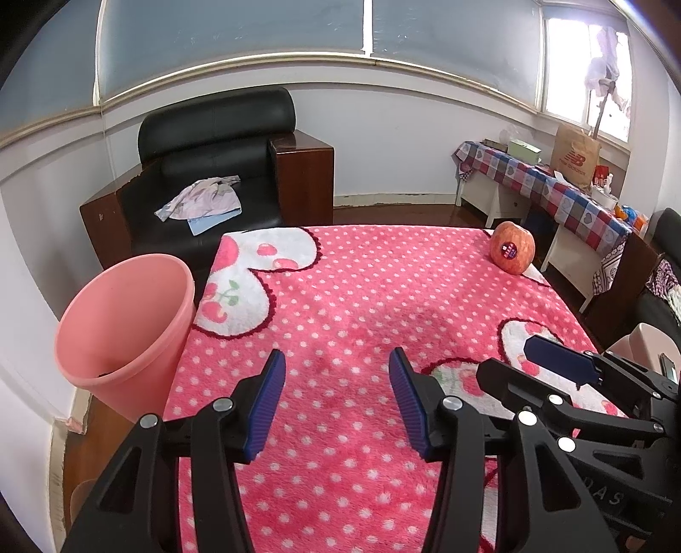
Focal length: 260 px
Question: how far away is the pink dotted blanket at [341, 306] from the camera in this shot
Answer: ~29.1 centimetres

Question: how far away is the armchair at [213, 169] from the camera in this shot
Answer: ~100.7 centimetres

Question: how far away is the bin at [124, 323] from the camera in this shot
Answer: ~30.8 centimetres

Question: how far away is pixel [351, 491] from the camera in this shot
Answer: ~14.5 centimetres

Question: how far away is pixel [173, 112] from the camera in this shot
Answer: ~86.8 centimetres

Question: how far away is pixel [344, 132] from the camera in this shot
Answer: ~133.1 centimetres

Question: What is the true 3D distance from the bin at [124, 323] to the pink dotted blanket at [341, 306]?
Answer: ~34.3 centimetres

